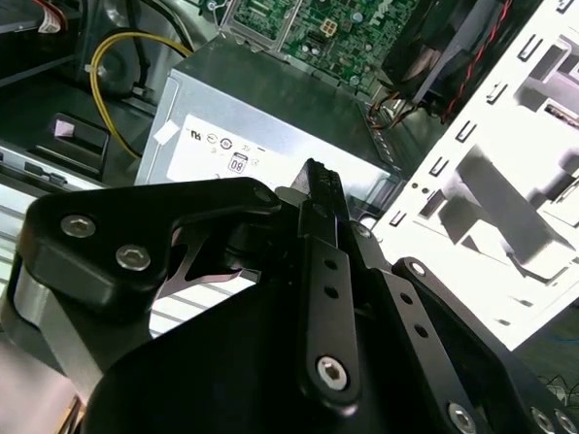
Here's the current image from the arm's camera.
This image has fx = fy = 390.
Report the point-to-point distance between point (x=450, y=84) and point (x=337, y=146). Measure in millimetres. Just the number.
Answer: 66
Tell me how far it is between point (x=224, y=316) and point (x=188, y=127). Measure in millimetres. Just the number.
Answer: 155
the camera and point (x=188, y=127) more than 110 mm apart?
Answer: yes
